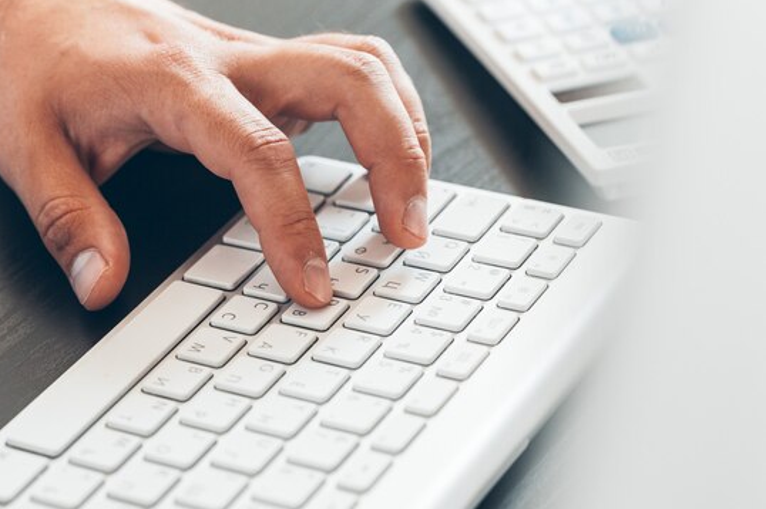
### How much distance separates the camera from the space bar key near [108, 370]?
about 57.1 centimetres

